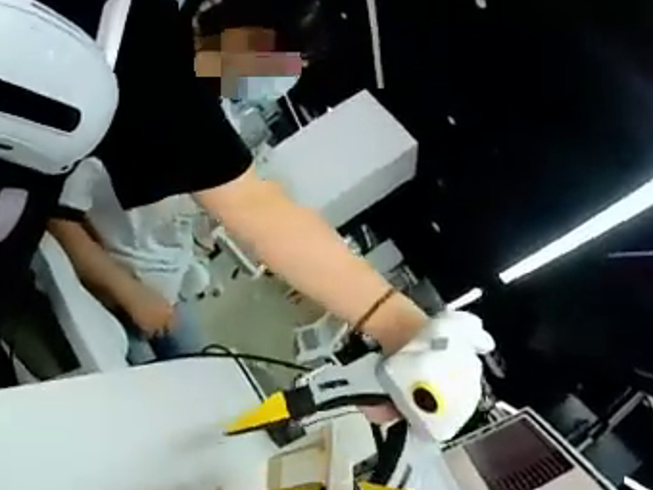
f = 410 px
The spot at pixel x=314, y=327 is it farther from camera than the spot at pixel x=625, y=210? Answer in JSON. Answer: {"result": true}
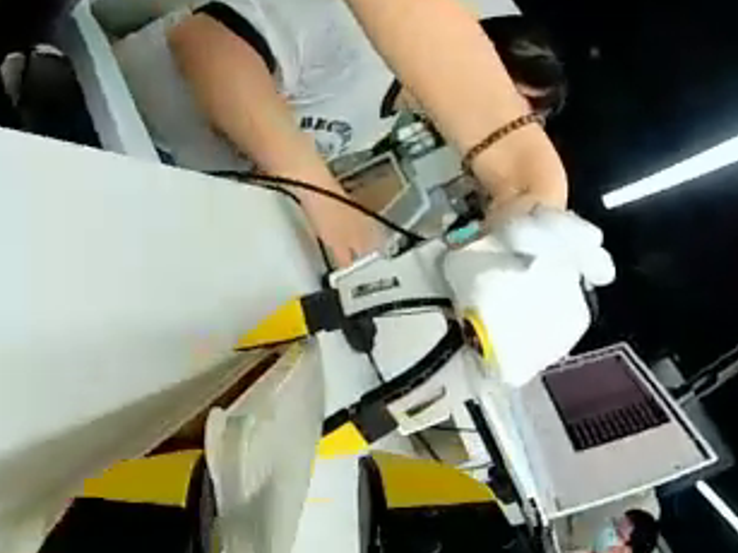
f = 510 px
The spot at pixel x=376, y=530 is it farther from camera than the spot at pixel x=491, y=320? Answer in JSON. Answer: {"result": false}
